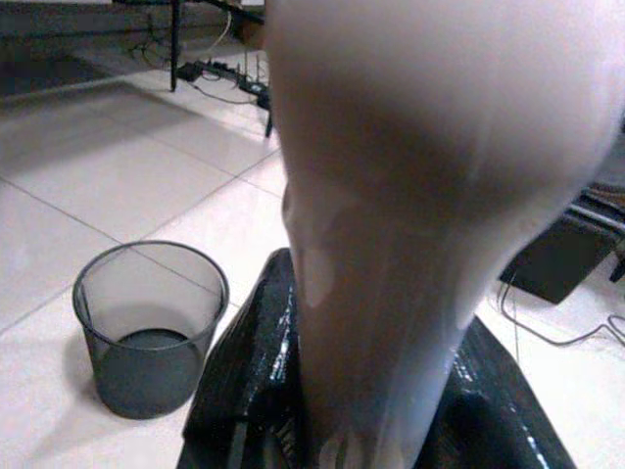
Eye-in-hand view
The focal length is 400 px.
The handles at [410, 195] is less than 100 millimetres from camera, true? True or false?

true

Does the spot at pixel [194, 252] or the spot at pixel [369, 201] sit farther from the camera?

the spot at pixel [194, 252]

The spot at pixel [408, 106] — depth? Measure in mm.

49 millimetres

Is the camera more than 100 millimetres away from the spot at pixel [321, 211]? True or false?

false

